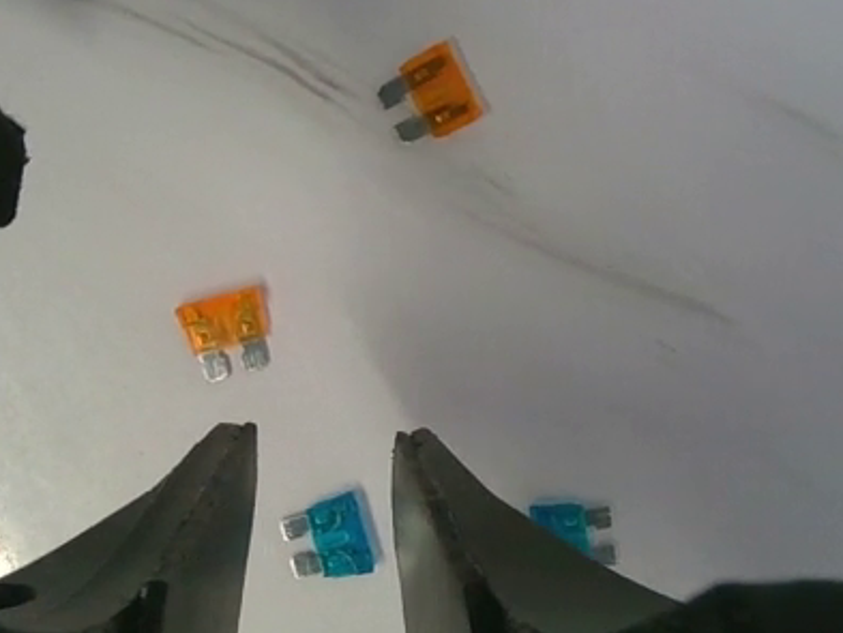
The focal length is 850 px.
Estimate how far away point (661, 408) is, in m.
0.195
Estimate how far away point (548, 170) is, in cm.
19.2
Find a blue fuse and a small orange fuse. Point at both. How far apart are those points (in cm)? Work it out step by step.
Blue fuse: at (344, 552), depth ≈ 19.8 cm
Small orange fuse: at (219, 325), depth ≈ 19.6 cm
Offset across the image ≈ 6.1 cm
Depth offset = 19.8 - 19.6 = 0.2 cm
Distance = sqrt(offset across the image^2 + depth offset^2) = sqrt(6.1^2 + 0.2^2) = 6.1 cm
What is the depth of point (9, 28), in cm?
19.2
